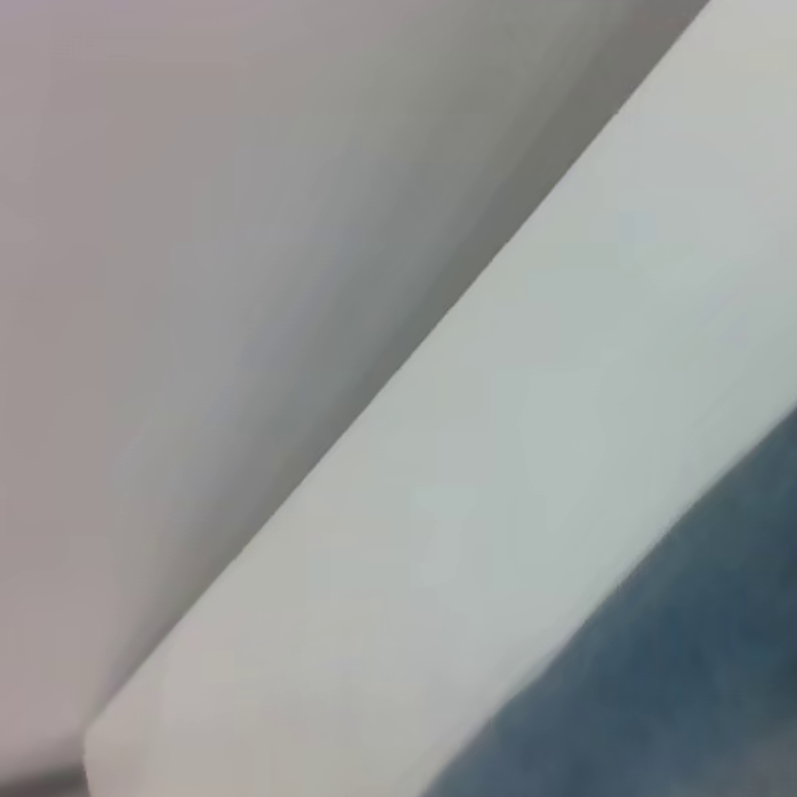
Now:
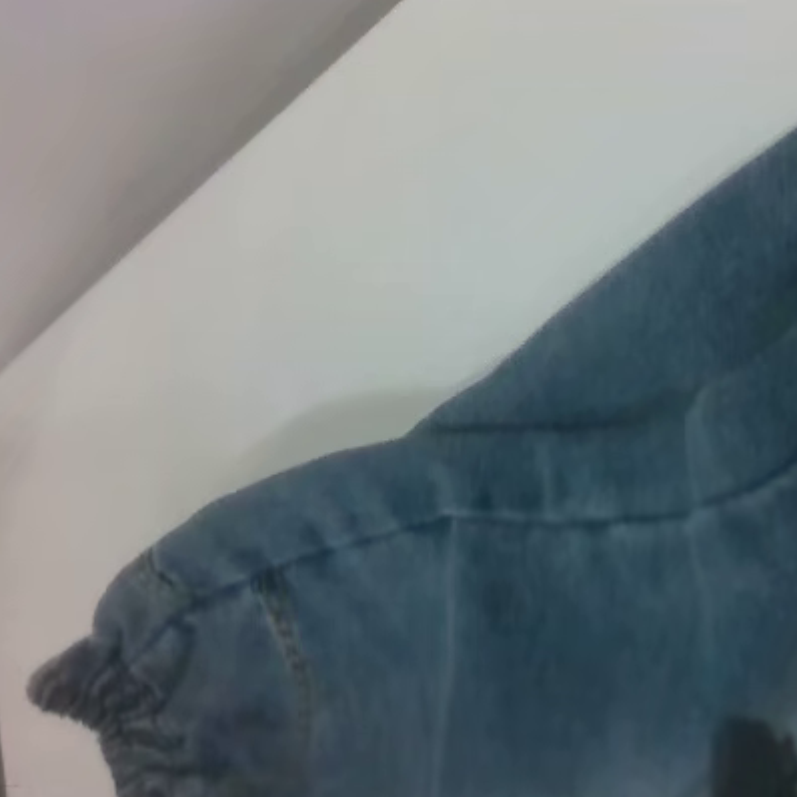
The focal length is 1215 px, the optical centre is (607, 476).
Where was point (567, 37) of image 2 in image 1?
[567, 364]
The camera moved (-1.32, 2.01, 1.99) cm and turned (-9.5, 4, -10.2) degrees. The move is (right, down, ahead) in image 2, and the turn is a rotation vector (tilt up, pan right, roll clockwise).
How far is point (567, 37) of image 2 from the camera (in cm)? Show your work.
Same point in image 1: (567, 364)
Lens distortion: small
Without the rotation = (567, 364) rotated by (9.5, -4, 10.2) degrees = (519, 143)
Shift in y = 143 - 37 = 106 px
Pixels from centre = 143 - 476 = -333 px
Depth = (focal length × move down - pixels from centre × move ahead) / shift = (1215 × 2.01 - (-333) × 1.99) / 106 = (2442.15 - (-662.67)) / 106 = 3104.82 / 106 = 29.3 cm
